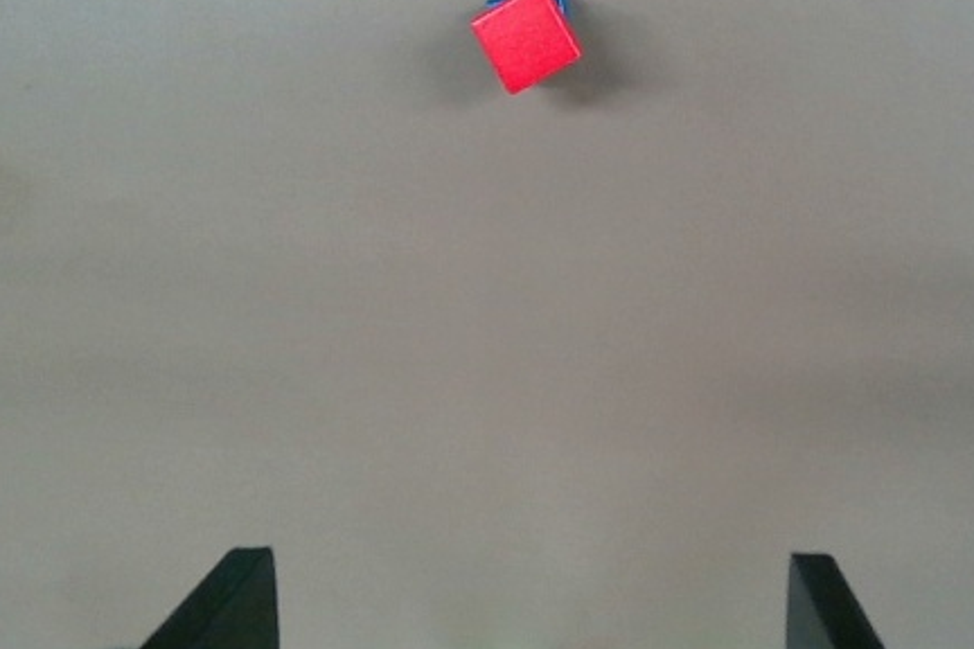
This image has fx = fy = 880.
Compared to 100 mm, is the red block at (528, 41) wider?

nope

What depth would a depth sensor at the camera report for the red block at (528, 41)?

approx. 515 mm

